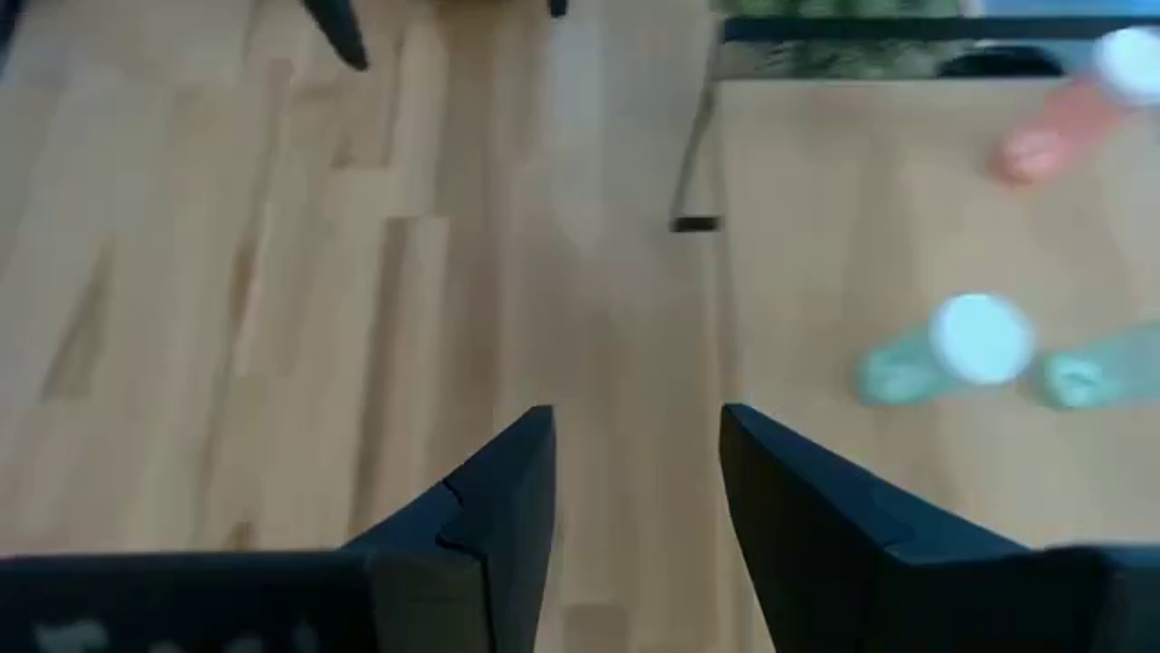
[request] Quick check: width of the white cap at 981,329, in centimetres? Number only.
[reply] 2.9
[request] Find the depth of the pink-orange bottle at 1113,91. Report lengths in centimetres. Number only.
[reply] 20.1
